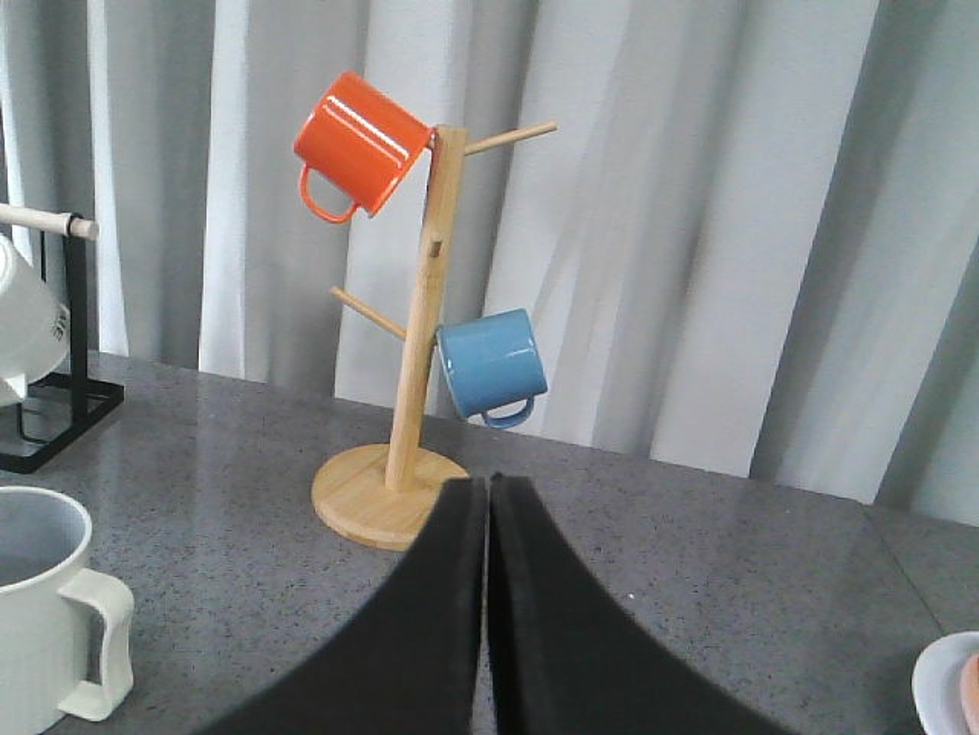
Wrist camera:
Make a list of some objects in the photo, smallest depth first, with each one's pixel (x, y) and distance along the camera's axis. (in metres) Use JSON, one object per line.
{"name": "white mug", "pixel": [49, 594], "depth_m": 0.340}
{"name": "white plate", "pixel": [935, 677], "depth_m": 0.461}
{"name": "orange mug", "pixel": [357, 137], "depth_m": 0.469}
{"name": "blue mug", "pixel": [487, 362], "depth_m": 0.534}
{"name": "wooden mug rack", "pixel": [372, 495], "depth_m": 0.579}
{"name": "black metal rack", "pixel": [58, 408], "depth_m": 0.627}

